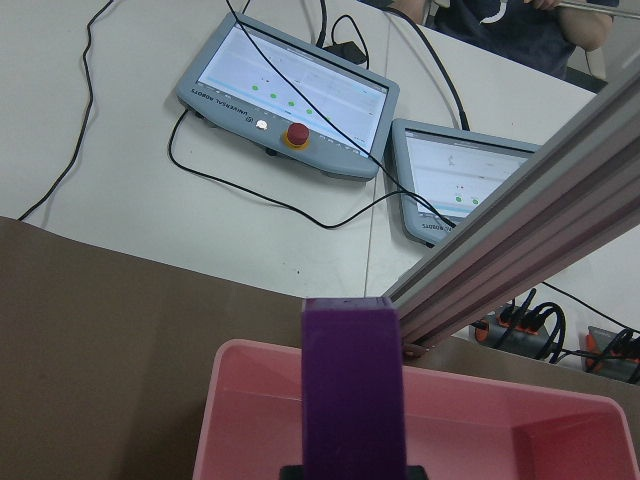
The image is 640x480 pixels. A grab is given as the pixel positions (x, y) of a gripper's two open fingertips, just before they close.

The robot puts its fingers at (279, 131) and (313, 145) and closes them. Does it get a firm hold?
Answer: Yes

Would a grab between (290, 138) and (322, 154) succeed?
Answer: No

